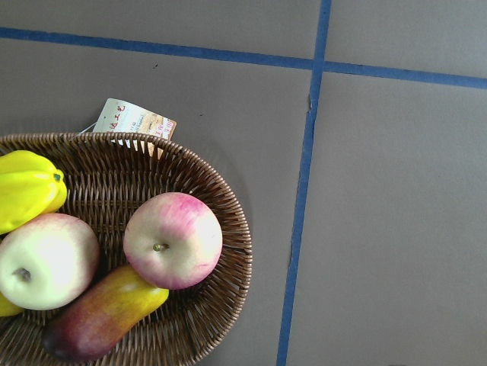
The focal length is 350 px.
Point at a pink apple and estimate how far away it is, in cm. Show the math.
Position in the image: (173, 236)
Edges: (142, 204), (205, 277)
Size in pixels = sqrt((205 - 142)^2 + (277 - 204)^2) = 96 px
Actual size ≈ 7.9 cm
Depth = focal length * actual size / size in pixels = 350 * 7.9 / 96 = 28.8 cm
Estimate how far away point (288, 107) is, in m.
0.348
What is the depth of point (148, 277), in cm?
28.4
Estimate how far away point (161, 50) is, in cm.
34.3
